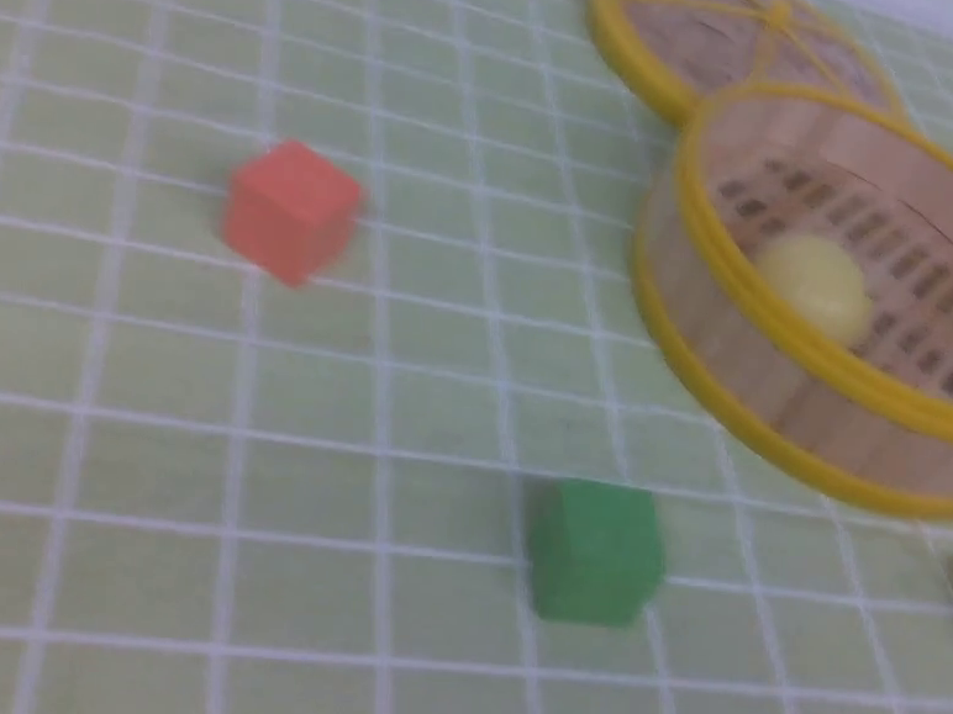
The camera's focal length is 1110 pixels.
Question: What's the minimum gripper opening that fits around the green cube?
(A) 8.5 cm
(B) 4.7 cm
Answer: B

